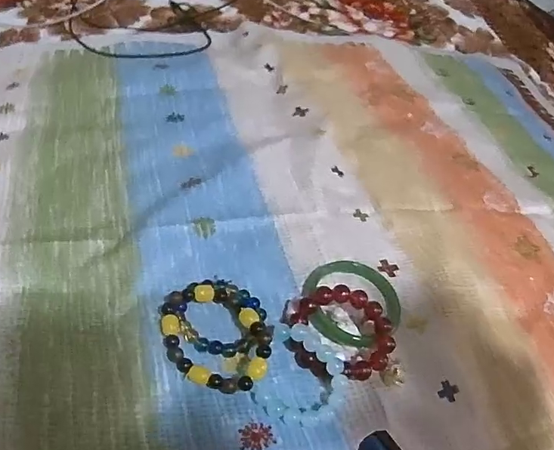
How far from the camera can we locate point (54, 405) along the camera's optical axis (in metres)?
0.240

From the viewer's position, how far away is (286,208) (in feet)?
1.336

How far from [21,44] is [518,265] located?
71.3 cm

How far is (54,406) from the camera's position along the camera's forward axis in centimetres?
23.9

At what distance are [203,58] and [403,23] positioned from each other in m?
0.461

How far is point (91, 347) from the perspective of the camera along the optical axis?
0.277m

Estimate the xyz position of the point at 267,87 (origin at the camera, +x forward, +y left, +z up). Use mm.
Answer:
(565, 5, 171)

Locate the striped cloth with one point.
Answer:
[69,279]

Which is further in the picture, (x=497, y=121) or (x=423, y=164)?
(x=497, y=121)

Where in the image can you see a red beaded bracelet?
(341, 328)

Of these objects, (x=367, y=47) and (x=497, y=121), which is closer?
(x=497, y=121)

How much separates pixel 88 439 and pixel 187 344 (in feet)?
0.298

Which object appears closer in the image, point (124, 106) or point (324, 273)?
point (324, 273)

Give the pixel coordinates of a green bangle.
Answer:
(387, 290)

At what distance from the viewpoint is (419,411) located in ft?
0.942

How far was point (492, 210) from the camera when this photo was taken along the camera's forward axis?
0.475 meters

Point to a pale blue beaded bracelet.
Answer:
(300, 386)

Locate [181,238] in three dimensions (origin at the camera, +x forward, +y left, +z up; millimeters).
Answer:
(361, 75, -11)

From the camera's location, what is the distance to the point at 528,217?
0.489 metres

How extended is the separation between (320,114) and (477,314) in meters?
0.288

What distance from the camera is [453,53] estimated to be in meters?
0.822
